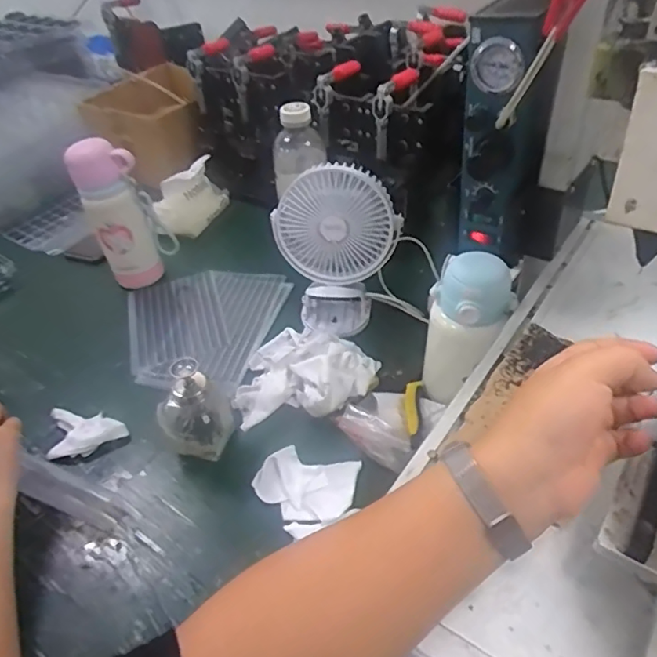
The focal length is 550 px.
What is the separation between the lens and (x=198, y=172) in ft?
3.075

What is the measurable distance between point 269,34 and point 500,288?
836 millimetres

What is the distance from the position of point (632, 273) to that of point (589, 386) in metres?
0.347

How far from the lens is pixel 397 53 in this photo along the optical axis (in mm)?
1009

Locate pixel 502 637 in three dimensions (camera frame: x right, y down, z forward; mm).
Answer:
(99, 177, 314)

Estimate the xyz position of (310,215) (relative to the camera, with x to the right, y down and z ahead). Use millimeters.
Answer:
(-23, -143, 697)

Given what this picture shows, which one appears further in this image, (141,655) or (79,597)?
(79,597)

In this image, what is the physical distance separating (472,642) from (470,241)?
39.1 centimetres

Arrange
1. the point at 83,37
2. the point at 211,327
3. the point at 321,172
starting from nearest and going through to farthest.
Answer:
the point at 321,172, the point at 211,327, the point at 83,37

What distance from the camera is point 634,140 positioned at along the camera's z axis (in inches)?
12.11

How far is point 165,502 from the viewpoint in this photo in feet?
1.819

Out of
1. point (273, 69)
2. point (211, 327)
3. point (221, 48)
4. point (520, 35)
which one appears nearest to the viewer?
point (520, 35)

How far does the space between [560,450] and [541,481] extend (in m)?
0.018

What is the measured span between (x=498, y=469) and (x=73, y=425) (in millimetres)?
523

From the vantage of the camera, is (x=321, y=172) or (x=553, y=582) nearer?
(x=553, y=582)

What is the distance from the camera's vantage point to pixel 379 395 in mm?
626

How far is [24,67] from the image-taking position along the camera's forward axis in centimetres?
141.9

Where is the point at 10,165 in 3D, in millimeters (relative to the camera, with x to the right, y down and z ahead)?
(-587, -302, 1013)

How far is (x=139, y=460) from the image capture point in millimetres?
599

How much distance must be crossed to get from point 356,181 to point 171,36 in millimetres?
1022

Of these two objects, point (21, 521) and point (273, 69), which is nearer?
point (21, 521)

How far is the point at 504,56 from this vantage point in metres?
0.465

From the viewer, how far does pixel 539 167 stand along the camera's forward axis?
52.6 cm
